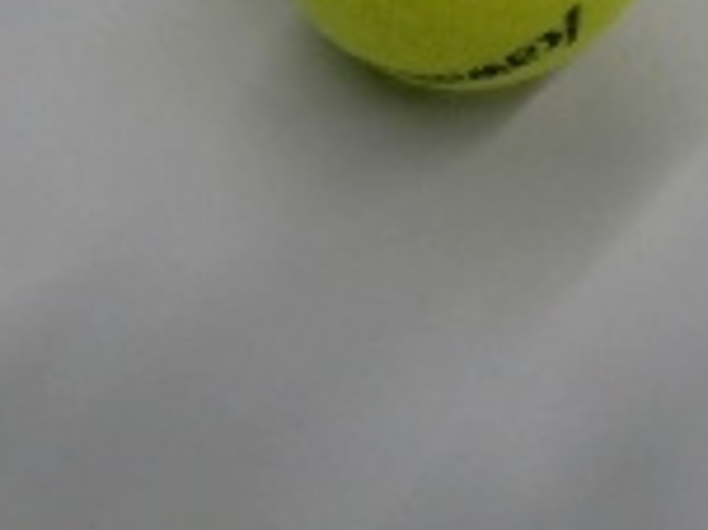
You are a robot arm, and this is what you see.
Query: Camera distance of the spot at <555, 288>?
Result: 17.2 centimetres
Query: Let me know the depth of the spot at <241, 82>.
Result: 19.0 centimetres
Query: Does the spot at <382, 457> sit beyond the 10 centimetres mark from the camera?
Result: yes
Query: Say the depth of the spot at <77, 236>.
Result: 17.4 centimetres
